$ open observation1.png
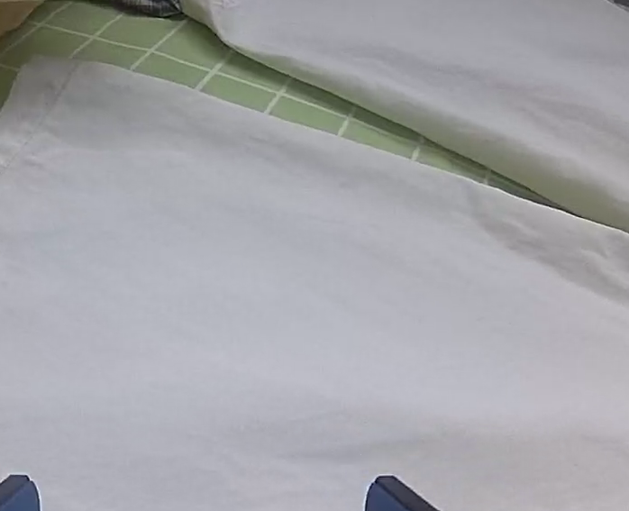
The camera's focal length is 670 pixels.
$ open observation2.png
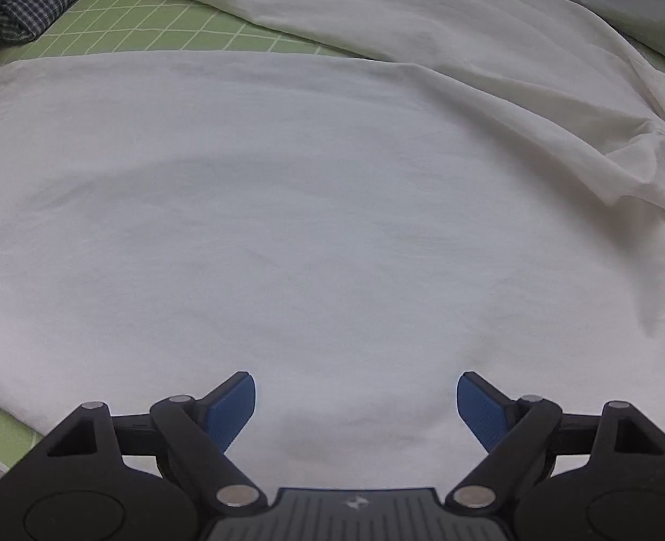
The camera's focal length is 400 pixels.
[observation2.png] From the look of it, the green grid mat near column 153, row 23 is 31.9 centimeters from the camera.
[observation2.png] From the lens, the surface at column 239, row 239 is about 22.5 centimeters away.
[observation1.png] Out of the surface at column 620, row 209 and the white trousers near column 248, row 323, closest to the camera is the white trousers near column 248, row 323.
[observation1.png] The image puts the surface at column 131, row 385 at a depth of 22.2 centimeters.
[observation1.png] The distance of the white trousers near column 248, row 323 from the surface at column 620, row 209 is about 22.7 centimeters.
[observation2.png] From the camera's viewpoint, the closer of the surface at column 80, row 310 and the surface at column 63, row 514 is the surface at column 63, row 514.
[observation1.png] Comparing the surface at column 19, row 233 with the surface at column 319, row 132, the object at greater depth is the surface at column 319, row 132.
